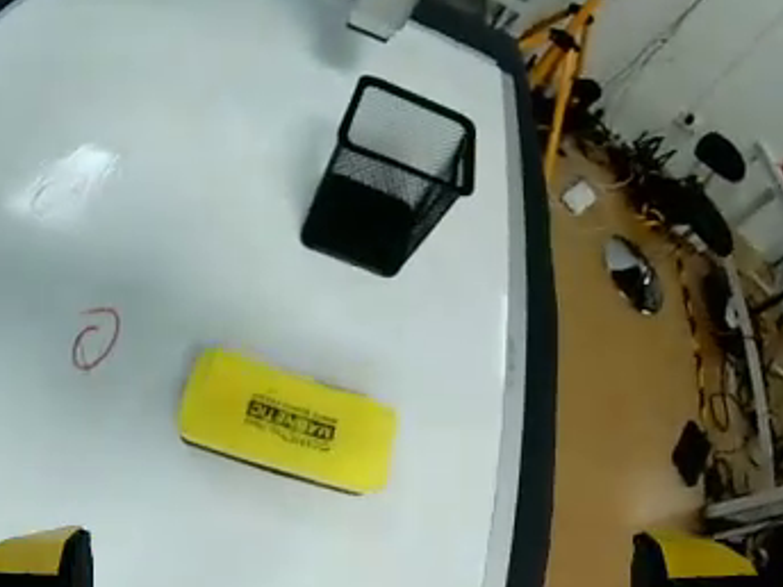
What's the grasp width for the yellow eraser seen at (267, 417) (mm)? 49 mm
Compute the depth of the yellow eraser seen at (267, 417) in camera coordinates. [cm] 23.0 cm
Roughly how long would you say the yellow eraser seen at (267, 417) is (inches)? 4.3 in
